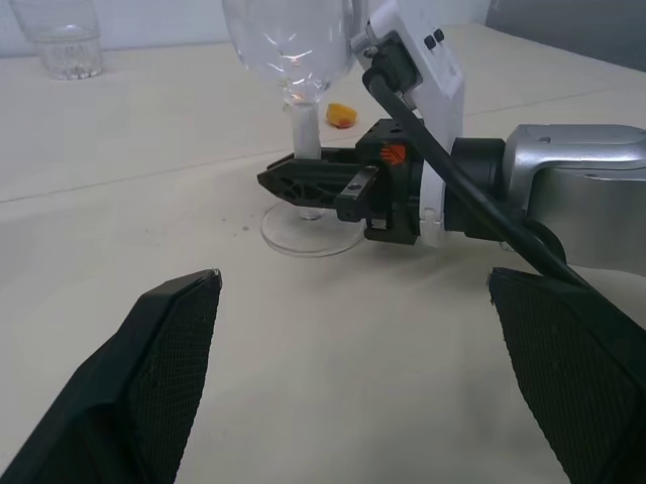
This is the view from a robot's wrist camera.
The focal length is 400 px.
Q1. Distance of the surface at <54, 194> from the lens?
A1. About 290 mm.

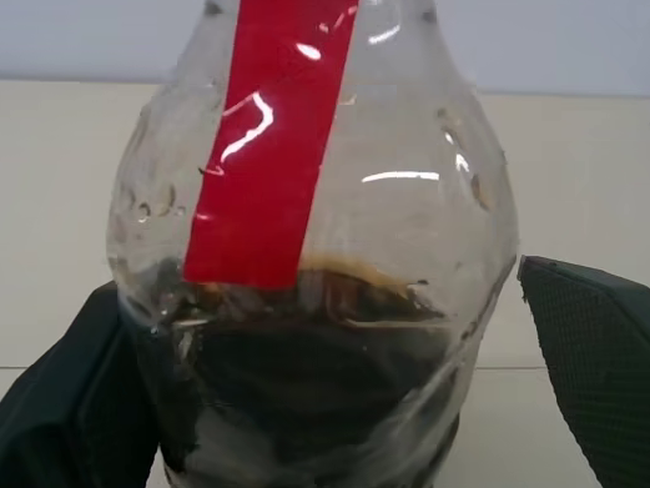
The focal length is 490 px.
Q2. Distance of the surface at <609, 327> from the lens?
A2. About 73 mm.

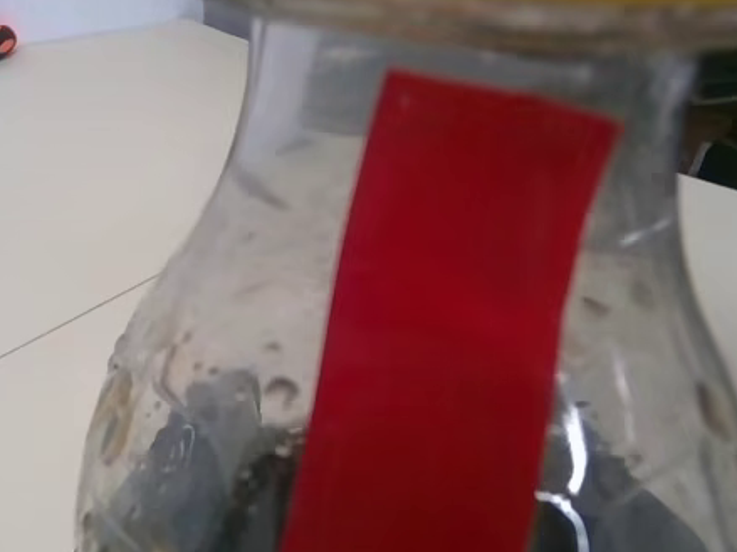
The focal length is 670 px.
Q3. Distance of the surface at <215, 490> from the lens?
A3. About 110 mm.

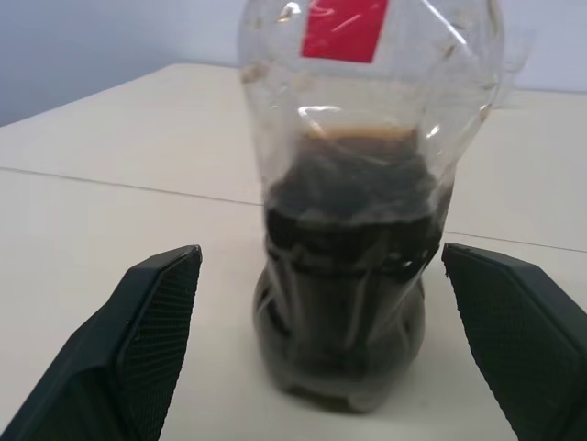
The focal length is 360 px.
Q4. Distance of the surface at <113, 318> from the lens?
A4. About 63 mm.

